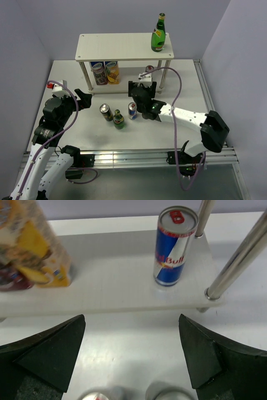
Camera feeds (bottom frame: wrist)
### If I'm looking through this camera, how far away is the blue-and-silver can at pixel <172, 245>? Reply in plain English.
It's roughly 0.218 m from the lens.

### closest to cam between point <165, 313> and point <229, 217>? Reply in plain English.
Point <165, 313> is nearer.

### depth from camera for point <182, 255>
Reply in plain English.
Somewhere near 0.237 m.

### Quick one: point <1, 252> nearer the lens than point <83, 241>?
Yes.

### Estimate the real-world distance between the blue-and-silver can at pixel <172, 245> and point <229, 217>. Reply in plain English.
Looks like 0.394 m.

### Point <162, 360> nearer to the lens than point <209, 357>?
No.

